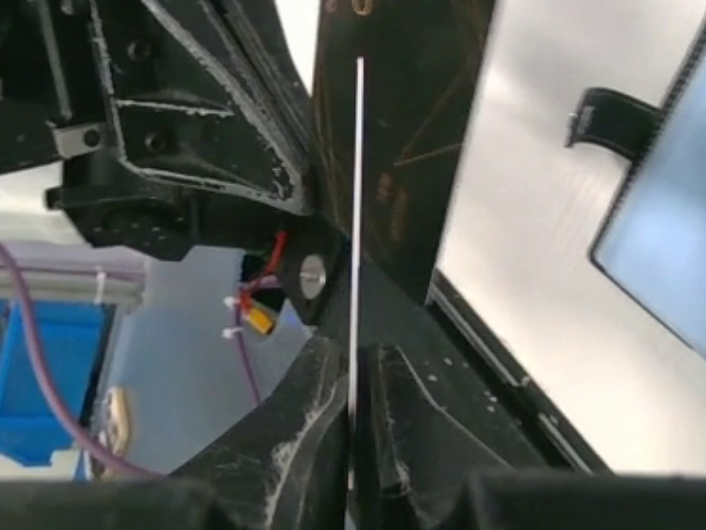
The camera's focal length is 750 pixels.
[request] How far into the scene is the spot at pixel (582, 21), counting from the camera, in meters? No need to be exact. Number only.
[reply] 0.30
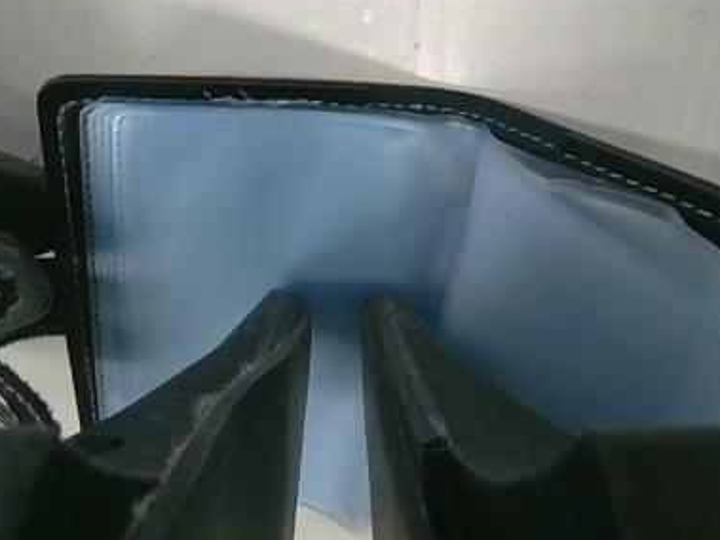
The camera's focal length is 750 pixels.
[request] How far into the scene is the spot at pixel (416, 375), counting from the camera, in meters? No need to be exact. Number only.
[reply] 0.10
